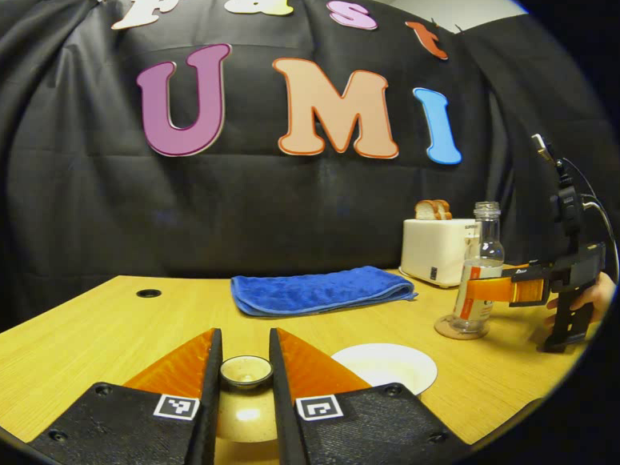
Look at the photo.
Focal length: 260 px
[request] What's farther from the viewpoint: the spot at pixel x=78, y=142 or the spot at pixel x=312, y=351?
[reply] the spot at pixel x=78, y=142
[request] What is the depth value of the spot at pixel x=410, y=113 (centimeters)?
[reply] approx. 66.8 cm
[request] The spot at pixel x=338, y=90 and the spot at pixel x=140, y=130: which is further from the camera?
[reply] the spot at pixel x=338, y=90
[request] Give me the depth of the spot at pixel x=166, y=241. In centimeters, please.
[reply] approx. 55.7 cm
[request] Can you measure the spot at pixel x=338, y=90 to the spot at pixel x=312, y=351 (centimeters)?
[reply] approx. 70.8 cm
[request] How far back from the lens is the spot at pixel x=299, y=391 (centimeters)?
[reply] approx. 8.2 cm
